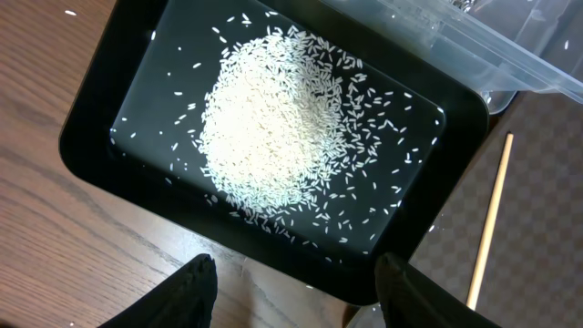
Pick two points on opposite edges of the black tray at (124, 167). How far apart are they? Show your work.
Actual size: about 27.8 cm
Edge pixels: (100, 44), (443, 202)
Apparent size = sqrt((443 - 100)^2 + (202 - 44)^2) = 378 px
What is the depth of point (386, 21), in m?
0.210
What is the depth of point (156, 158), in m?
0.250
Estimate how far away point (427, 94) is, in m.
0.248
